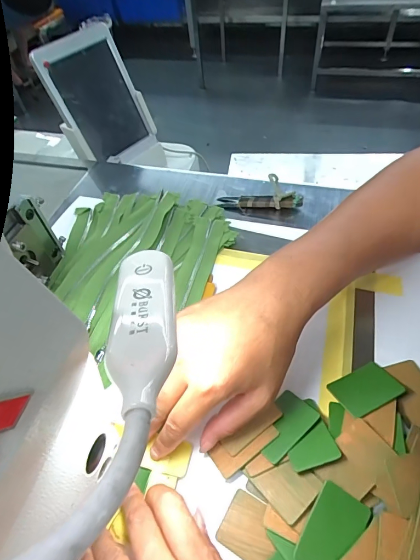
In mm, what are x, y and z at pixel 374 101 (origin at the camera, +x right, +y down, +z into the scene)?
(1054, -1146, 2257)

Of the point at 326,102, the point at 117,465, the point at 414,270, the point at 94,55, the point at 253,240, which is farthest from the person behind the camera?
the point at 326,102

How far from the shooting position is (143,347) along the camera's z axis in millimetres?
136

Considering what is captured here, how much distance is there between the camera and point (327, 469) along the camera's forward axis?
0.24 m

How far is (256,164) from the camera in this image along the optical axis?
96.8 cm

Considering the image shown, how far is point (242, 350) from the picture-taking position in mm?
228

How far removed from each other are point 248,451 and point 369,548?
91mm

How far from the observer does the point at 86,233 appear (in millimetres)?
445

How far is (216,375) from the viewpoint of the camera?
0.723 ft

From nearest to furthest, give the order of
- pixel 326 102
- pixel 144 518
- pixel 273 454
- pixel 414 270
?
pixel 144 518 → pixel 273 454 → pixel 414 270 → pixel 326 102

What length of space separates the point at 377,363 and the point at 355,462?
0.302 ft

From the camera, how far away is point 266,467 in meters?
0.25

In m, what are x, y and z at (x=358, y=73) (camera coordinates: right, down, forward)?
(0.943, -1.313, 2.237)

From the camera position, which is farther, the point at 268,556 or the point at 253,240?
the point at 253,240

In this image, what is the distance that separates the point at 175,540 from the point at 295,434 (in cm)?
11.2

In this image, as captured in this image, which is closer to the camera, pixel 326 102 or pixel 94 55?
pixel 94 55

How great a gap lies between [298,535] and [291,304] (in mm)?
149

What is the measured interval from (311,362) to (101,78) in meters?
0.59

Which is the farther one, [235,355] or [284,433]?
[284,433]

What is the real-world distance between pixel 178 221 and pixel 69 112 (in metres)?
0.33

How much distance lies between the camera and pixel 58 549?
73 mm

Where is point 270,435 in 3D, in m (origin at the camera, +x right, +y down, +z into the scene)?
(0.045, 0.118, 0.266)

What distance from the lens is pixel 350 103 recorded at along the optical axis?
225.7 cm
